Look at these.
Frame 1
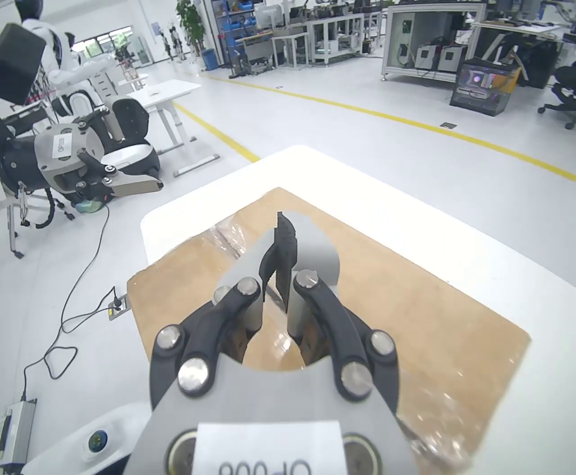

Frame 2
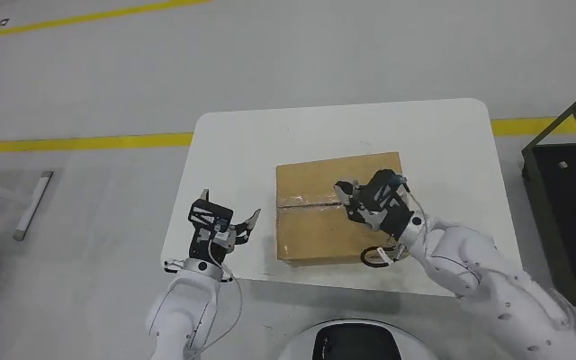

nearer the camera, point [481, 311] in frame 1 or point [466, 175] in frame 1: Point [481, 311] in frame 1
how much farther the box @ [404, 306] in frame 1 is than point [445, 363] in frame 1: 3.4cm
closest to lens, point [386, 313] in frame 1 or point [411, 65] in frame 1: Point [386, 313] in frame 1
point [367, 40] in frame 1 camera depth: 415.5cm
